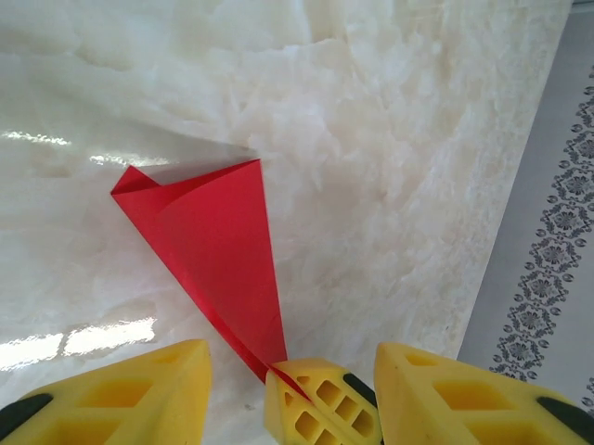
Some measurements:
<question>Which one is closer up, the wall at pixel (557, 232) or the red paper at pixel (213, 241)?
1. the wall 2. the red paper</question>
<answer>2</answer>
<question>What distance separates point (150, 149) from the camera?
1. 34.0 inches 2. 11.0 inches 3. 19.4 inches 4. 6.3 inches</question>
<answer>4</answer>
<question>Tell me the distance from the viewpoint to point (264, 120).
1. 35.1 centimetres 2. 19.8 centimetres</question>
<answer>2</answer>
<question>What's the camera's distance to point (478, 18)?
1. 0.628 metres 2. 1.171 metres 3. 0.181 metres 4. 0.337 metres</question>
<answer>4</answer>
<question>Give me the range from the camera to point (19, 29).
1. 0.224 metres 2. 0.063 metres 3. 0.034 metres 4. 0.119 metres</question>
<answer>4</answer>
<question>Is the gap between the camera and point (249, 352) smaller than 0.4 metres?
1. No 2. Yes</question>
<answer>2</answer>
